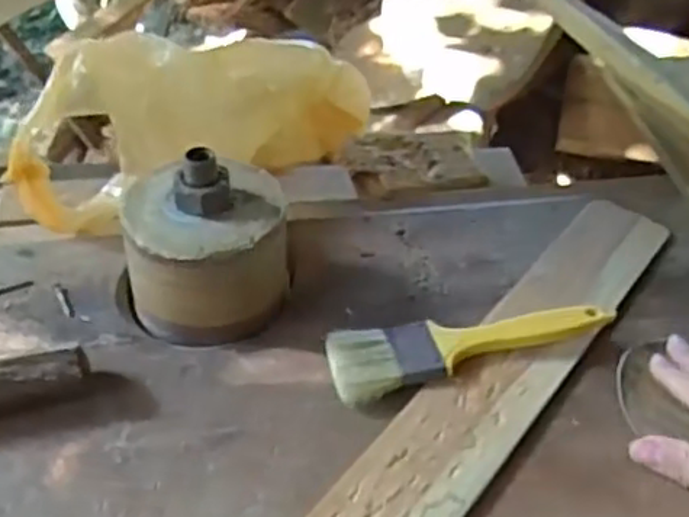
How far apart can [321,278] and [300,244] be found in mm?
36

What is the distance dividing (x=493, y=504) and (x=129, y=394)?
217 mm

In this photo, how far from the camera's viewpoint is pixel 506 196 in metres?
0.70

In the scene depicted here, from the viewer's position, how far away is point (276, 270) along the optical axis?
0.53 metres

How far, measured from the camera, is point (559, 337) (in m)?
0.52

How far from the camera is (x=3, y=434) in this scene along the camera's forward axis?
0.47 metres

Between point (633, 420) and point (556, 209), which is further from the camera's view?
point (556, 209)

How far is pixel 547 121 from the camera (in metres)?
2.05

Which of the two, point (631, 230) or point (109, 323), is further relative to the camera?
point (631, 230)

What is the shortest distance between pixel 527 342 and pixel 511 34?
4.779ft

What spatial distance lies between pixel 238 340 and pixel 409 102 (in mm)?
1278

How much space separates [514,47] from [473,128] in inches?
9.00

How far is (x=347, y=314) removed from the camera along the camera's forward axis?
55.1 cm

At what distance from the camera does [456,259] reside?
597 millimetres

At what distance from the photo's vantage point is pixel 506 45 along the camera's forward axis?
1853 millimetres

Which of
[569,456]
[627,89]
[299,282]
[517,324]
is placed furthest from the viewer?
[627,89]

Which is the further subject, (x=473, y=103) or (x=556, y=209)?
(x=473, y=103)

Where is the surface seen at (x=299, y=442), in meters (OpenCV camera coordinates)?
(-0.025, 0.103, 0.471)

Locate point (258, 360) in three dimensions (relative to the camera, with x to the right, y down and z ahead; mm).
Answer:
(-53, 63, 519)

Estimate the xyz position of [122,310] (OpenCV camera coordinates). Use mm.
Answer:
(-145, 34, 547)

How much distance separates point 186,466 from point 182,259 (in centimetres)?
11.6

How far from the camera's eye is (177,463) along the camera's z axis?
46.0 centimetres

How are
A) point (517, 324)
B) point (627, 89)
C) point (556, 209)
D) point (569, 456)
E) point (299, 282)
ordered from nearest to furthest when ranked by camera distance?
1. point (569, 456)
2. point (517, 324)
3. point (299, 282)
4. point (556, 209)
5. point (627, 89)
